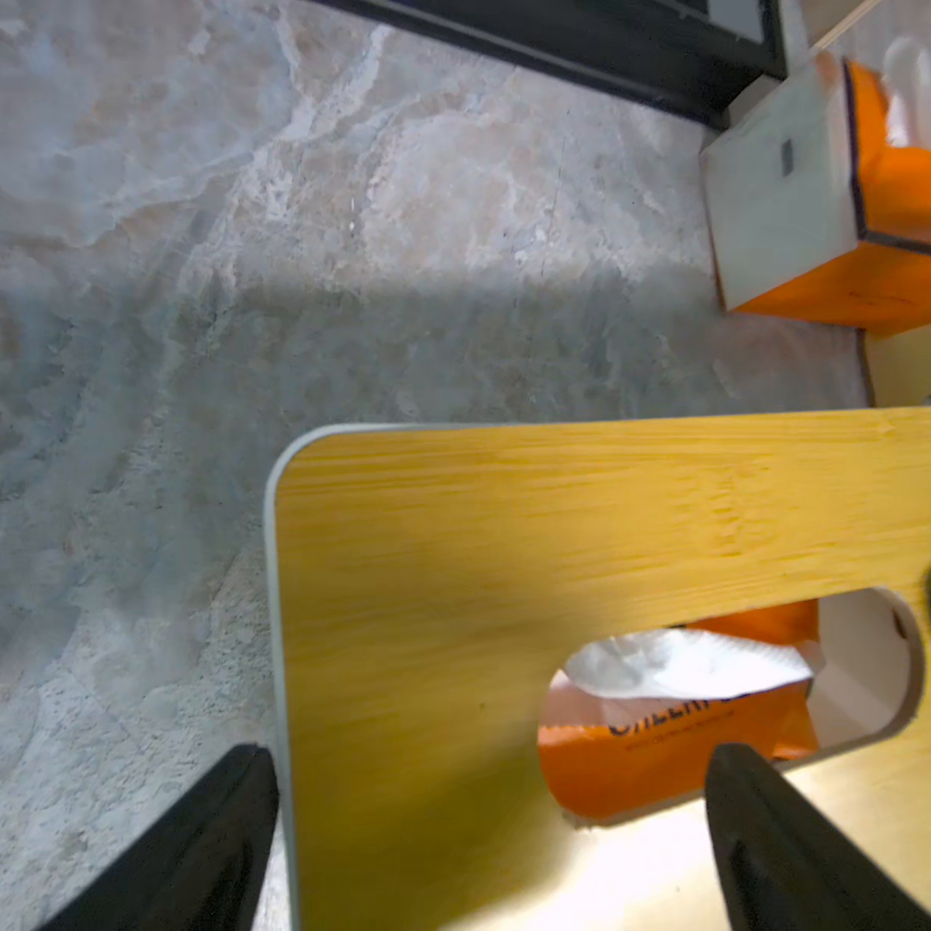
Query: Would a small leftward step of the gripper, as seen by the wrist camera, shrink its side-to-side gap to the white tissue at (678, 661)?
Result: no
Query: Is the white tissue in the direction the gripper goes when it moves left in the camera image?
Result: no
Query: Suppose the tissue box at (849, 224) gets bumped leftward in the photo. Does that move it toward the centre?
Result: yes
